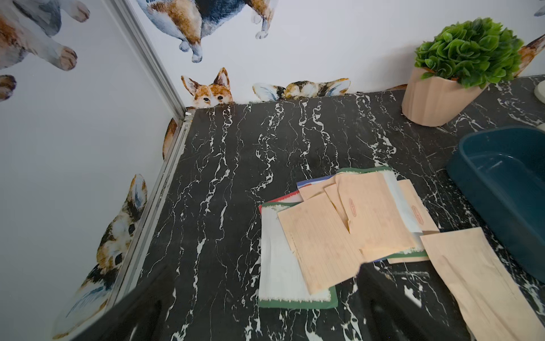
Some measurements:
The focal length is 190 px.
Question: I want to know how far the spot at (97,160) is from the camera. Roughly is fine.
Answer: Roughly 0.37 meters.

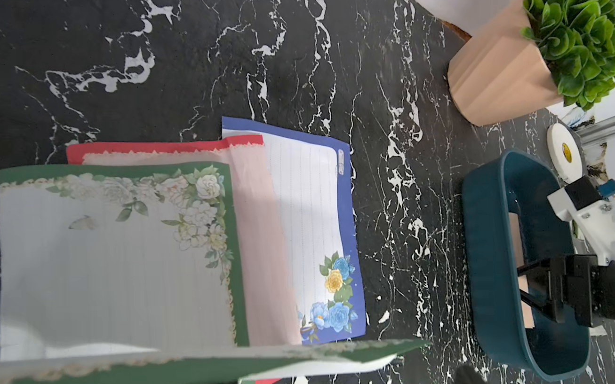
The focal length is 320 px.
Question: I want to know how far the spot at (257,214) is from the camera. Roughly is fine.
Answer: Roughly 0.24 meters.

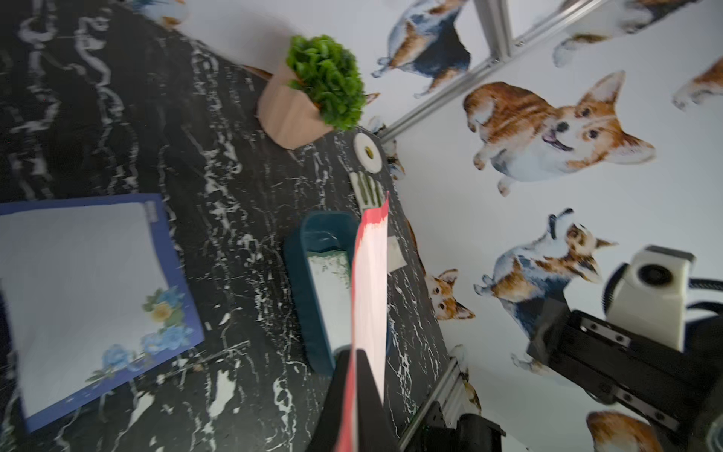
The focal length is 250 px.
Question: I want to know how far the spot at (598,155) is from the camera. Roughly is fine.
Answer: Roughly 0.60 meters.

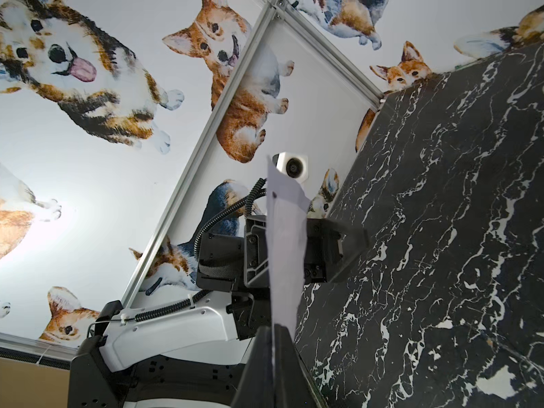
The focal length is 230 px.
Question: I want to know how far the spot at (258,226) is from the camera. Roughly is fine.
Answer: Roughly 0.22 meters.

